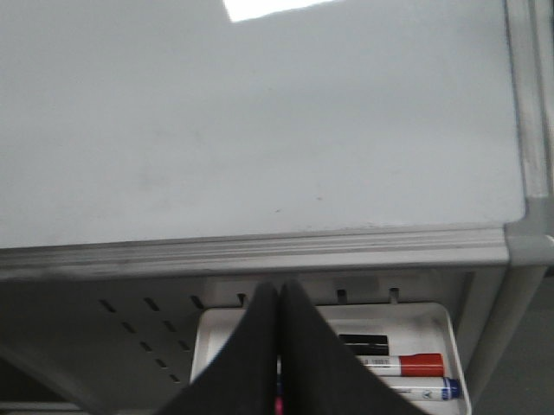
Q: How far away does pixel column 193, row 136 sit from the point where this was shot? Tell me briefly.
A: Estimated at 0.222 m.
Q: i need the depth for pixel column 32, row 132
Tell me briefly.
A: Around 0.230 m.
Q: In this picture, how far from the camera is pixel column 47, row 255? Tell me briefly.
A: 0.229 m or so.
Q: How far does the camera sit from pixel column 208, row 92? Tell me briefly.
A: 0.220 m from the camera.
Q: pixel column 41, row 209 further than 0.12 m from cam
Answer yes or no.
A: yes
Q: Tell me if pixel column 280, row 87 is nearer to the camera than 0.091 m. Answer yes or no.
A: no
